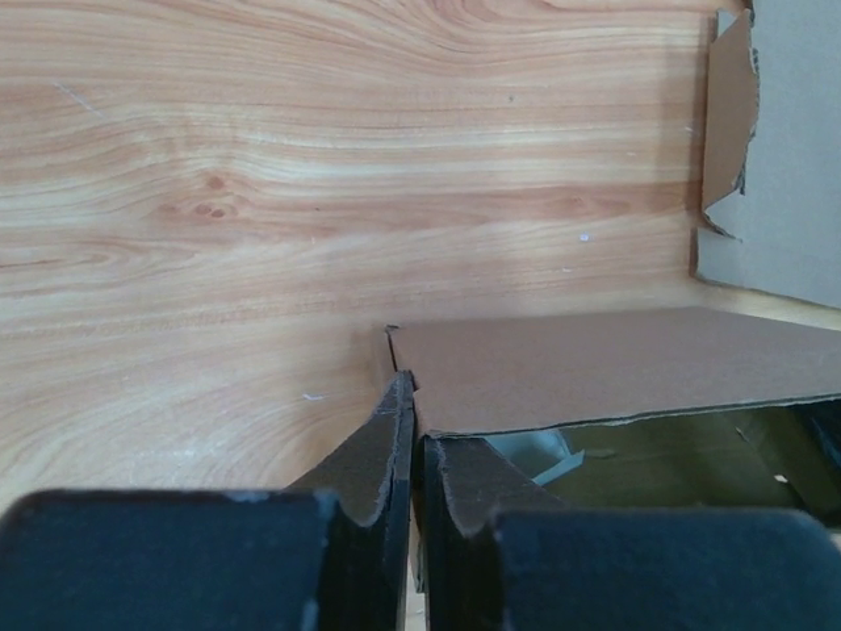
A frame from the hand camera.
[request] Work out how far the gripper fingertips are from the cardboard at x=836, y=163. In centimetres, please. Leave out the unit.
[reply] 25
